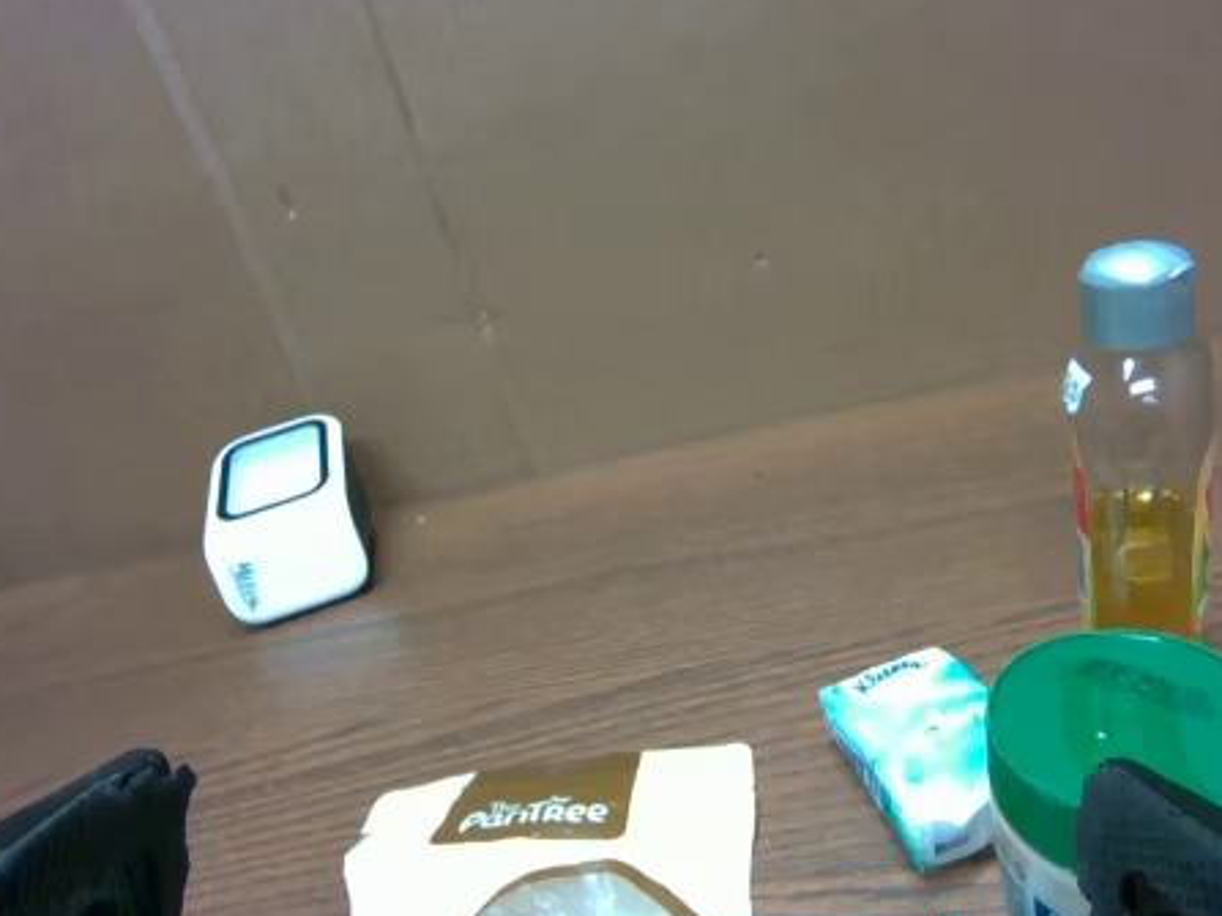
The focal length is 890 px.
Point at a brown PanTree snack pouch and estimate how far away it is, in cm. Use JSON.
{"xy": [567, 865], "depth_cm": 28.7}
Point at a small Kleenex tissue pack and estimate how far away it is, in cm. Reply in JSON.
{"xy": [908, 709], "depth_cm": 31.2}
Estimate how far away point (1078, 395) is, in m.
0.280
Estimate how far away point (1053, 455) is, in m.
0.495
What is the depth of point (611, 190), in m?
0.565
